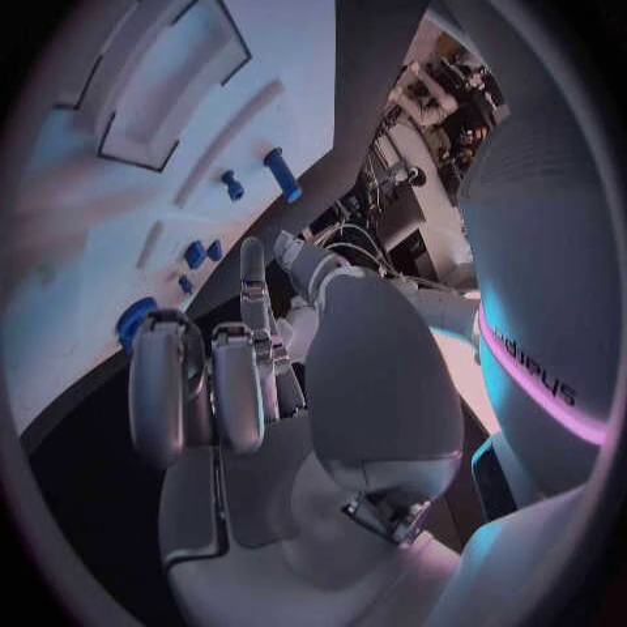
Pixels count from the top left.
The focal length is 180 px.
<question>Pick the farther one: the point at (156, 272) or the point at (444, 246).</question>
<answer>The point at (444, 246)</answer>
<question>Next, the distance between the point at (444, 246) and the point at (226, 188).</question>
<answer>Roughly 147.4 inches</answer>
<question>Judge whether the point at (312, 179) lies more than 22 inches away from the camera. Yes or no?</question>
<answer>No</answer>
